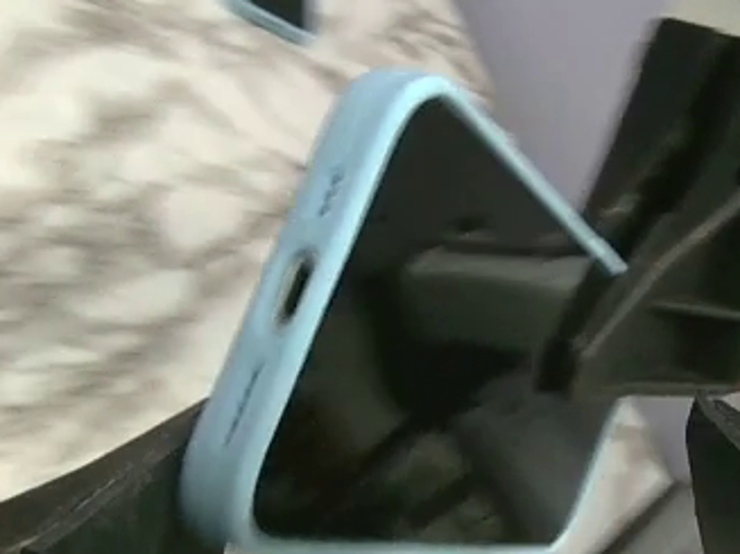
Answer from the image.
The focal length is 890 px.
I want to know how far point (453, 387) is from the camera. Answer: 15.2 cm
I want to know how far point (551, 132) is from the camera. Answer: 87.1 cm
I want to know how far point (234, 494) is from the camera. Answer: 11.5 cm
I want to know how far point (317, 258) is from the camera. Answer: 11.6 cm
